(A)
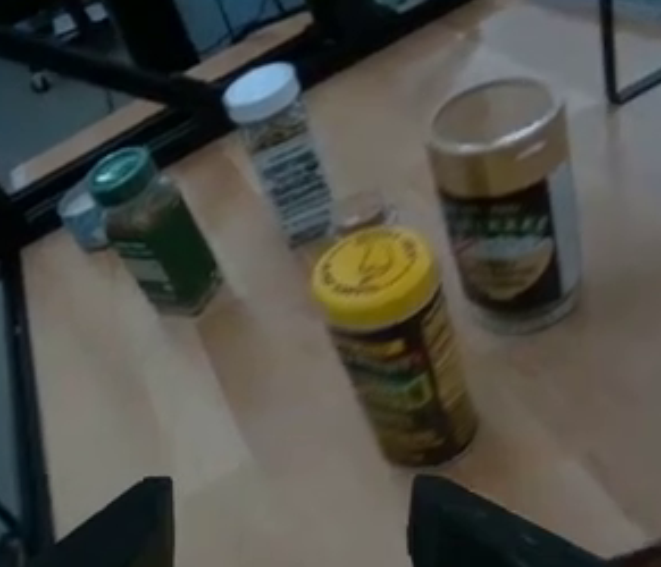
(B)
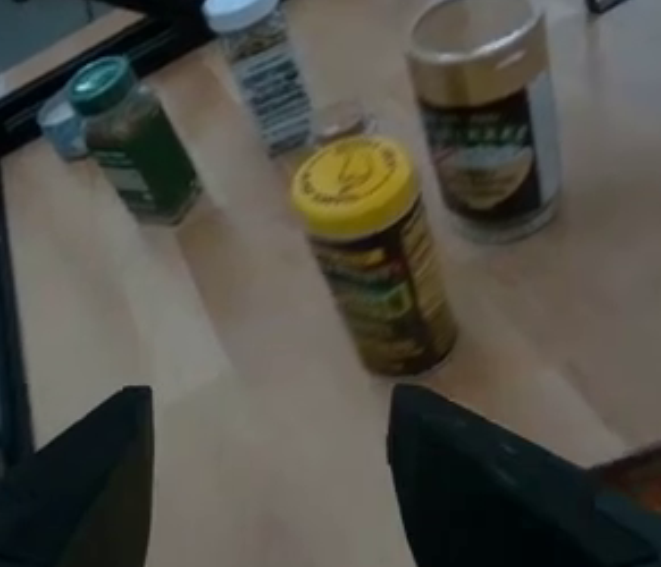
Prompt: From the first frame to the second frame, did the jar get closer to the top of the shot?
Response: Yes

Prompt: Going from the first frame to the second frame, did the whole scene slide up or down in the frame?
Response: Up

